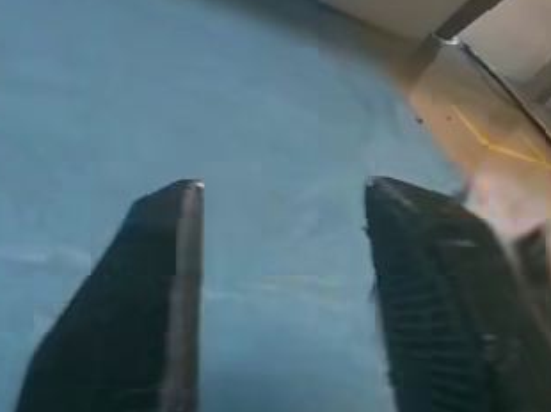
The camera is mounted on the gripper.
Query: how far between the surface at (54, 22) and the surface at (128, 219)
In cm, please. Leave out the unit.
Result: 31.3
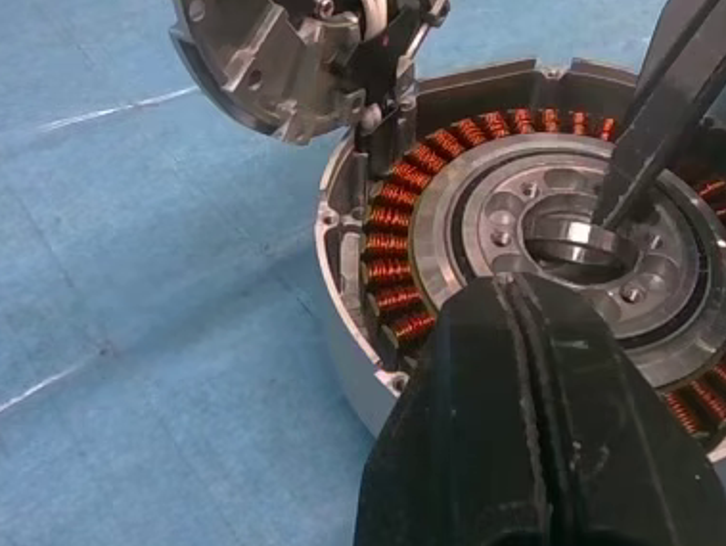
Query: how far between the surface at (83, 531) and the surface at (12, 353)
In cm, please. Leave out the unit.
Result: 4.2
